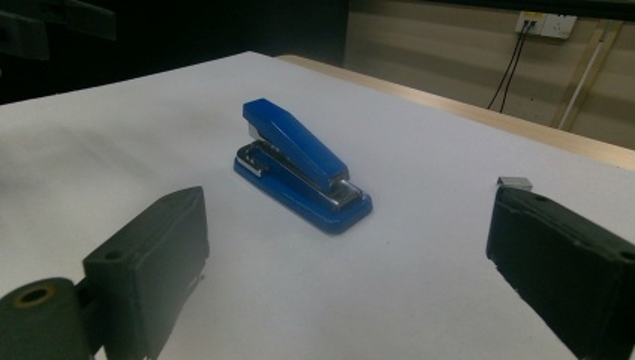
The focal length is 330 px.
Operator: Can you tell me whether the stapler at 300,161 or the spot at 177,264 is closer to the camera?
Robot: the spot at 177,264
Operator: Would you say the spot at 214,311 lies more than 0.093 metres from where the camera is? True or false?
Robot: true
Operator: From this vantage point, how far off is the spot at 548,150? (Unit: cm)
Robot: 33.3 centimetres
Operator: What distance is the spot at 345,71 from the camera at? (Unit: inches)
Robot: 23.5 inches
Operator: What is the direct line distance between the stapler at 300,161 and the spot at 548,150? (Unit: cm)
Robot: 26.6 centimetres
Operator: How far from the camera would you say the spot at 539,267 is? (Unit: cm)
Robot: 7.4 centimetres
